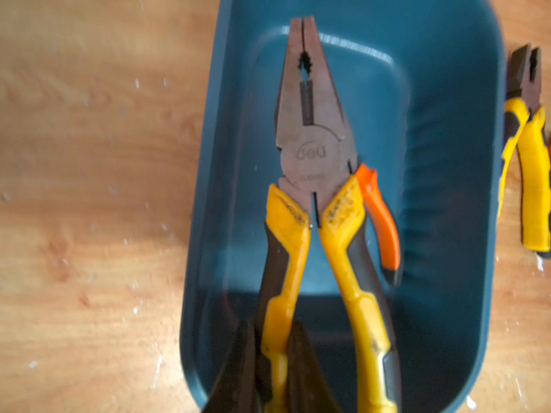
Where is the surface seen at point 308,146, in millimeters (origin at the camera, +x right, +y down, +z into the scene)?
(13, -22, 90)

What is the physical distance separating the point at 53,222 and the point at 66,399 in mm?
107

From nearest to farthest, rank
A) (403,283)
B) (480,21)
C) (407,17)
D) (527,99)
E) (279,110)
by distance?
(279,110), (480,21), (407,17), (403,283), (527,99)

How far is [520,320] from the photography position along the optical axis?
0.755ft

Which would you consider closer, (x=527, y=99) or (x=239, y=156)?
(x=239, y=156)

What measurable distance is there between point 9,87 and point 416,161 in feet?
0.95

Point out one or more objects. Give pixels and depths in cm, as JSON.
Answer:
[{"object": "yellow pliers", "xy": [310, 136], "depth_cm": 9.1}, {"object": "box", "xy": [453, 221], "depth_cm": 16.1}]

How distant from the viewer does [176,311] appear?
0.16 metres

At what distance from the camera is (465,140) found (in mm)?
157

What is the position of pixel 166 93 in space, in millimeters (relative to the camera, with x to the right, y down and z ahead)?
(-78, -75, 159)

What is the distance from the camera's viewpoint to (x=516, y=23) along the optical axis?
23.1cm

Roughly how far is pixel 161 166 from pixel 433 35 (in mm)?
208

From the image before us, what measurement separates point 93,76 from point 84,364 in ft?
0.58

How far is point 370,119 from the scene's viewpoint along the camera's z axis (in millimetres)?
193

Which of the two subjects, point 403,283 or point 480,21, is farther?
point 403,283

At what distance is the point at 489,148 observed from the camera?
0.14 metres

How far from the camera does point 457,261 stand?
0.16m

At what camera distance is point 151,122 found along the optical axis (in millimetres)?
157
